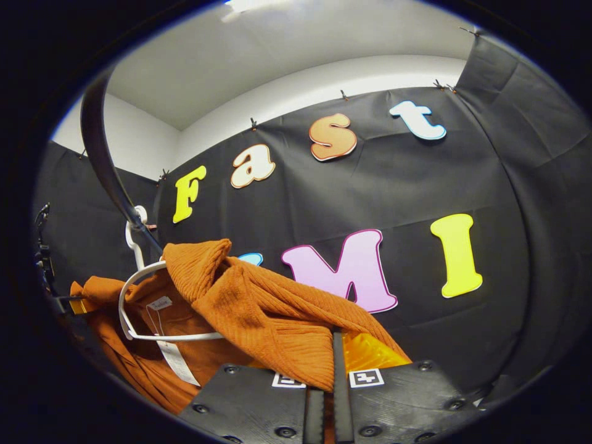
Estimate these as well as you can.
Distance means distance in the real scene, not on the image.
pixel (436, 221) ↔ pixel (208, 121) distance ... 92 in.
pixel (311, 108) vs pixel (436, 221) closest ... Pixel (436, 221).
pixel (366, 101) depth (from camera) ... 30 in.
